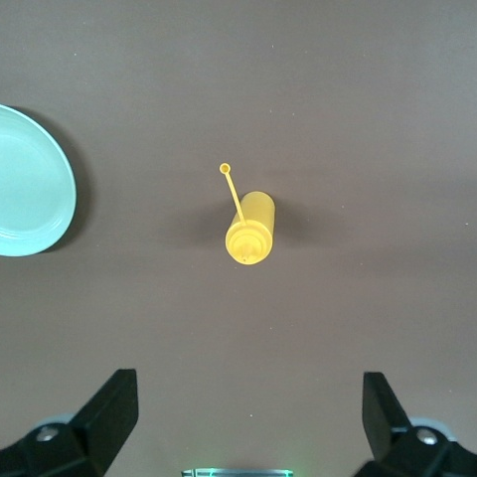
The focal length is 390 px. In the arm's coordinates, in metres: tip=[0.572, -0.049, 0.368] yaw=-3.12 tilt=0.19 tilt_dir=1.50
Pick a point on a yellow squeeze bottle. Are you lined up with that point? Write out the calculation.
Yellow squeeze bottle: at (248, 238)
Going straight down, the gripper lands at: (269, 229)
Gap right in the picture ≈ -0.019 m
Gap up in the picture ≈ -0.002 m
Picture right, in the arm's axes = (cos(yaw), sin(yaw)) = (cos(-3.12), sin(-3.12)) = (-1.000, -0.022)
Picture up, in the arm's axes = (-sin(yaw), cos(yaw)) = (0.022, -1.000)
Move = gap right × picture right + gap up × picture up = -0.019 × (-1.000, -0.022) + (-0.002) × (0.022, -1.000) = (0.019, 0.002) m
New position = tip + move = (0.572, -0.049) + (0.019, 0.002) = (0.591, -0.047) m
Distance to move = √(0.019² + 0.002²) = 0.019 m
Lined up (within 0.02 m)? 0.019 < 0.02, so yes
